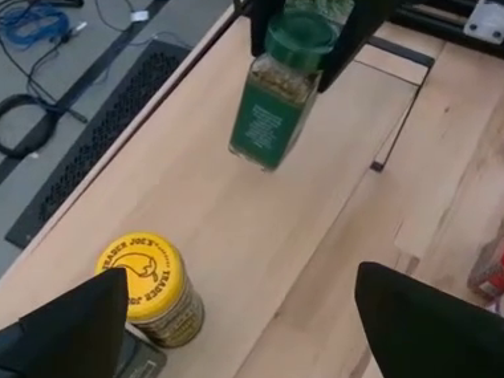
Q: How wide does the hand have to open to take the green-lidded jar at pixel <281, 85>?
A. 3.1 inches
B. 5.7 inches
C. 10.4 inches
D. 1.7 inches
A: D.
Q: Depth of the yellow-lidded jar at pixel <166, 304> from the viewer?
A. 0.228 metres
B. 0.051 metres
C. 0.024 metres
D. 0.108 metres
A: A.
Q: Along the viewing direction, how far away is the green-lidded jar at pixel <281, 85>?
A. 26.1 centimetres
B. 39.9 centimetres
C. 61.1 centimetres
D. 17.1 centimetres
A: A.
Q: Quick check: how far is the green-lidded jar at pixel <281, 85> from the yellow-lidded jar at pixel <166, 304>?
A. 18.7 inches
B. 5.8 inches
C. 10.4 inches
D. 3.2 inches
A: B.
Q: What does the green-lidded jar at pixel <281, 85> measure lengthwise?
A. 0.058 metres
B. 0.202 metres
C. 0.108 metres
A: C.
